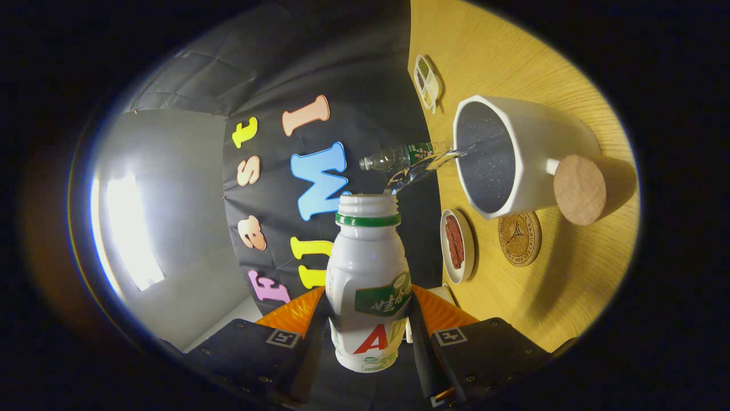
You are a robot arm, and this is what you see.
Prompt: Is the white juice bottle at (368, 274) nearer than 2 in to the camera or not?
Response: no

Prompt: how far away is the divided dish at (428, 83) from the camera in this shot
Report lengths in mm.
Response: The divided dish at (428, 83) sits about 356 mm away.

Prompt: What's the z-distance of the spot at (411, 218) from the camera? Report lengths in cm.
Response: Estimated at 76.6 cm.

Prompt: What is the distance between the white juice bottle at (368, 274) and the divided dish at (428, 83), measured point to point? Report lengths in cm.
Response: Straight line: 52.2 cm.

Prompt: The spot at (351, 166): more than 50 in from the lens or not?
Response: no

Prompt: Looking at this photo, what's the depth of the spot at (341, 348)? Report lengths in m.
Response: That's 0.109 m.

